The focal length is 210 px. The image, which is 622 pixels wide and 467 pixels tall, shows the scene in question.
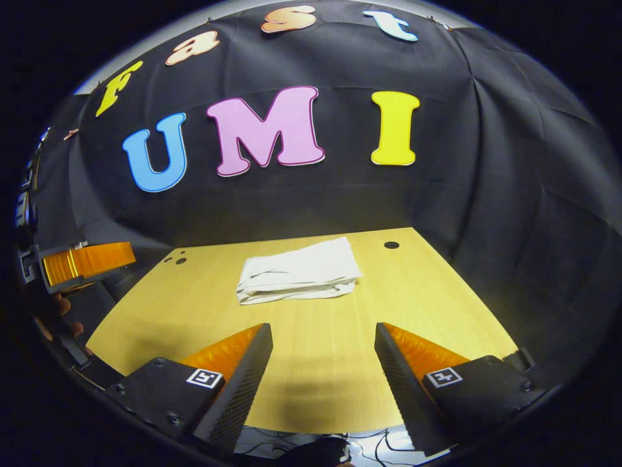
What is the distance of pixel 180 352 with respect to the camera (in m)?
0.334

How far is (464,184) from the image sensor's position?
657 mm

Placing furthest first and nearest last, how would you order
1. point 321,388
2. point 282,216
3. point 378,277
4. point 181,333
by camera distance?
point 282,216 > point 378,277 > point 181,333 > point 321,388

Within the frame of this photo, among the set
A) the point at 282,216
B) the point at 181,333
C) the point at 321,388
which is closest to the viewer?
the point at 321,388

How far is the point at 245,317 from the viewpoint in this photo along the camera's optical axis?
45.4 centimetres

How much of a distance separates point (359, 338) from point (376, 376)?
0.103 meters

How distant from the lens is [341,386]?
261 millimetres

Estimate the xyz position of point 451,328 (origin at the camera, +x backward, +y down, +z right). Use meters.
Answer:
(-0.323, 0.229, 0.298)

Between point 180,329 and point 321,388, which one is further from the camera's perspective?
point 180,329

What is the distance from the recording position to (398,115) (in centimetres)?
55.7

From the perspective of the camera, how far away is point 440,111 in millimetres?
525

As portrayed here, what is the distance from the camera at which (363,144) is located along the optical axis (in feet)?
2.047

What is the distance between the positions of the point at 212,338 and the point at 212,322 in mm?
57

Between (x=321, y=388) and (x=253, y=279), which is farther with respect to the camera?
(x=253, y=279)

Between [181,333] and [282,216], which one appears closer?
[181,333]

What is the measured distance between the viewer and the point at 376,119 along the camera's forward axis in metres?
0.571

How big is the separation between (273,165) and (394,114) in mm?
460

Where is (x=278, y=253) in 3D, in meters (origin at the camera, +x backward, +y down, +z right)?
(-0.736, 0.083, -0.116)

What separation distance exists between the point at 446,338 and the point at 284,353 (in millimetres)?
334

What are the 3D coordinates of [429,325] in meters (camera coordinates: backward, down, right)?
(-0.352, 0.223, 0.253)

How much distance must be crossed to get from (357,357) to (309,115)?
0.737 meters

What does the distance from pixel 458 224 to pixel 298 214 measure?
0.687 metres

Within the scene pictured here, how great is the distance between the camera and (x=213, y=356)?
90 mm
